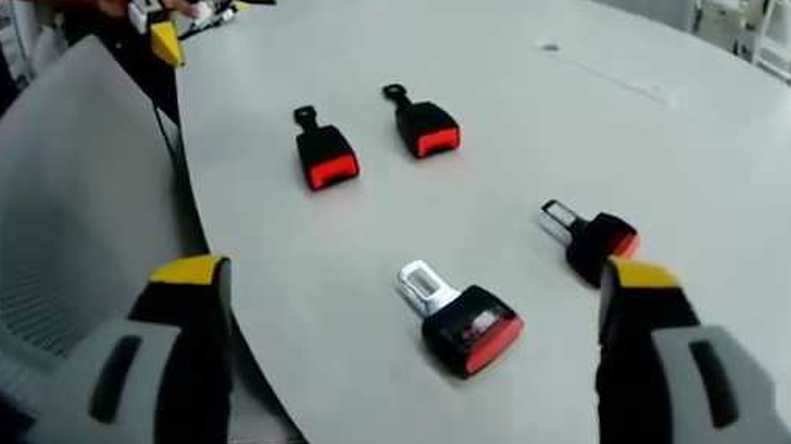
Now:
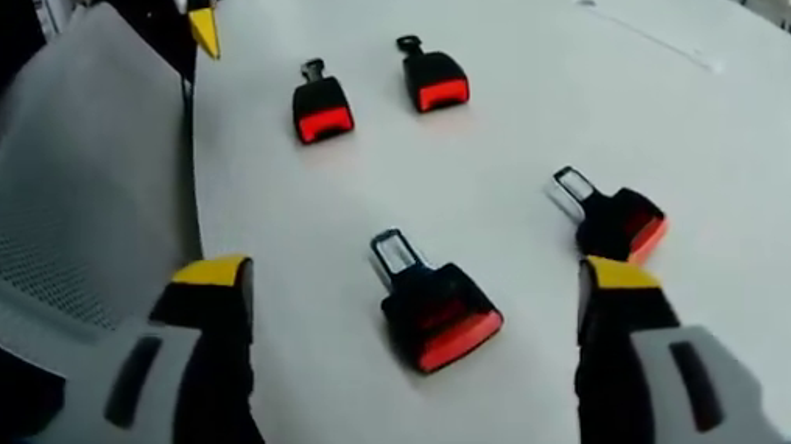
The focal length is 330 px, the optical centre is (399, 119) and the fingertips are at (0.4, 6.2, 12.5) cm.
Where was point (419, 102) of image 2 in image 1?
[416, 148]
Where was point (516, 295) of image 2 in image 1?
[526, 306]
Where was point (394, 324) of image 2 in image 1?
[432, 341]
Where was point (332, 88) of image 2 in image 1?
[333, 136]
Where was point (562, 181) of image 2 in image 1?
[550, 211]
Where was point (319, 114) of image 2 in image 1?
[327, 162]
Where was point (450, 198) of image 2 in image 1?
[457, 233]
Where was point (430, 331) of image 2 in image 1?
[468, 340]
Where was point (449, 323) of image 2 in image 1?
[482, 331]
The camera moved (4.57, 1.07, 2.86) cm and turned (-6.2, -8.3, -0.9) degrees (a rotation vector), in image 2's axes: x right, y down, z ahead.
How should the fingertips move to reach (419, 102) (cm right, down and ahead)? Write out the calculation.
In image 1: (416, 148)
Lens distortion: small
Without the rotation = (416, 148) rotated by (6.2, 8.3, 0.9) degrees = (464, 113)
Disparity in x = 464 − 419 = 45 px
Pixels from centre = 464 − 399 = 65 px
Depth = (focal length × move right − pixels from centre × move ahead) ÷ disparity = (330 × 4.57 − 65 × 2.86) ÷ 45 = (1508.1 − 185.9) ÷ 45 = 1322.2 ÷ 45 = 29.4 cm
Right of the camera = (x − centre x) × depth ÷ focal length = (419 − 399) × 29.4 ÷ 330 = 1.8 cm
Down from the camera = (y − centre y) × depth ÷ focal length = (102 − 119) × 29.4 ÷ 330 = -1.5 cm
From the fingertips = (right, down, depth) − fingertips = (1.8, -1.5, 29.4) − (0.4, 6.2, 12.5) = (1.4, -7.7, 16.9) cm
Between the fingers? no
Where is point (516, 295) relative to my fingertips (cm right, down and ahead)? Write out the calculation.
In image 1: (526, 306)
Lens distortion: too large to triangulate
Estimated depth ≈ 16.2 cm
Right of the camera ≈ 6.7 cm
Down from the camera ≈ 10.1 cm
From the fingertips = (right, down, depth) − fingertips = (6.7, 10.1, 16.2) − (0.4, 6.2, 12.5) = (6.3, 3.9, 3.7) cm
Between the fingers? no
